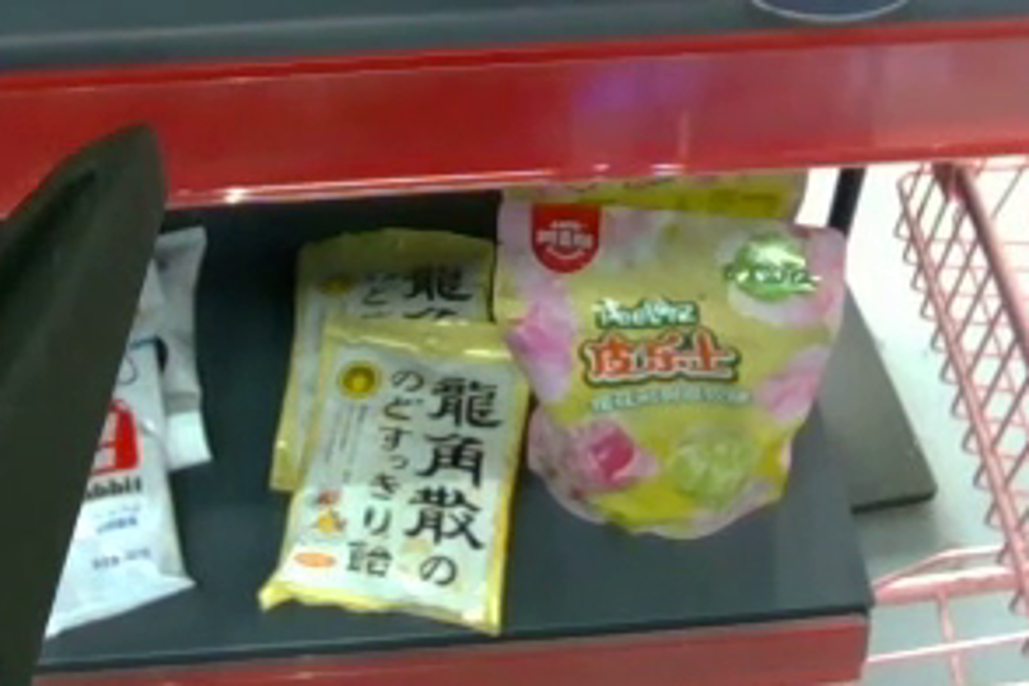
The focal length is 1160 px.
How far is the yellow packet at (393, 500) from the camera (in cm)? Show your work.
Real span: about 17.6 cm
Edge pixels: (379, 611), (416, 322)
Span in the image = sqrt((416 - 379)^2 + (611 - 322)^2) = 291 px
Depth = focal length * real span / span in the image = 1160 * 17.6 / 291 = 70.2 cm
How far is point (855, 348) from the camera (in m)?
1.233
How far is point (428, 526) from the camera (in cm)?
64.6
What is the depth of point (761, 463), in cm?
62.9
